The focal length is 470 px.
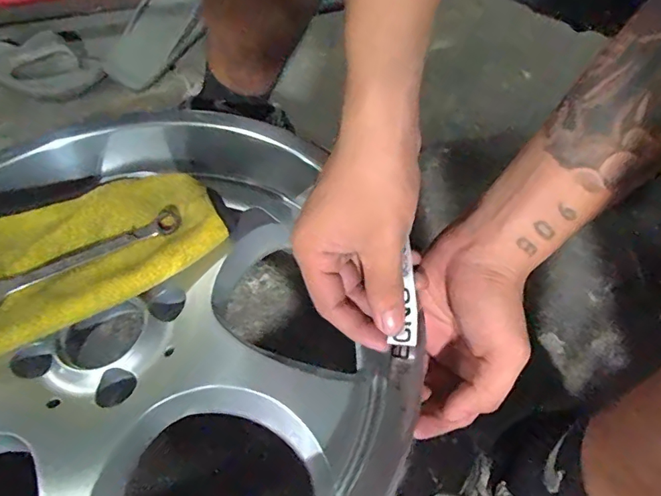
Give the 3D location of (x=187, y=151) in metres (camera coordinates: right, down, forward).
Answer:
(-0.156, -0.105, 0.513)

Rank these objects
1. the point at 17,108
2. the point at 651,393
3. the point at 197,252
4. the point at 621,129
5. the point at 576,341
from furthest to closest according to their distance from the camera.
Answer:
the point at 17,108, the point at 576,341, the point at 197,252, the point at 621,129, the point at 651,393

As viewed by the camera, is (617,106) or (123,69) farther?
(123,69)

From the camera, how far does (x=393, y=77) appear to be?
260 millimetres

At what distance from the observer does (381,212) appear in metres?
0.27

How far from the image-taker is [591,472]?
0.28 metres

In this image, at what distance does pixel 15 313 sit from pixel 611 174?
39.6 cm

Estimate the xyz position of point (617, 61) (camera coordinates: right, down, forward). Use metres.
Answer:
(0.159, -0.103, 0.263)

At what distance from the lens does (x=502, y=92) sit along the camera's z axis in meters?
0.82

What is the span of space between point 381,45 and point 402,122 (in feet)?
0.14

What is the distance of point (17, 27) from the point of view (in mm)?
915

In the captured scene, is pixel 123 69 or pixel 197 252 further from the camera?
pixel 123 69

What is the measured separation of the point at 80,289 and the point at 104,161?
8.08 inches

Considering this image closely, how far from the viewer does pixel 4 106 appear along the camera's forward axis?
0.81 metres

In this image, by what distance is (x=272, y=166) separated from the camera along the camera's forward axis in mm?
534

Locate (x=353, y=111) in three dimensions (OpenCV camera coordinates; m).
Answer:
(0.013, -0.076, 0.265)

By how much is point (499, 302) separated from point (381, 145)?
0.385ft

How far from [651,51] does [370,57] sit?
0.483ft

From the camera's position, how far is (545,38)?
0.79 meters

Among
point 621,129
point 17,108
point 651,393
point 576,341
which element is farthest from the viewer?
point 17,108

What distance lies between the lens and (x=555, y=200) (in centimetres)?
27.9

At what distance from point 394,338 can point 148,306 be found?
195 millimetres

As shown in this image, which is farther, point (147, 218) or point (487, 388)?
point (147, 218)
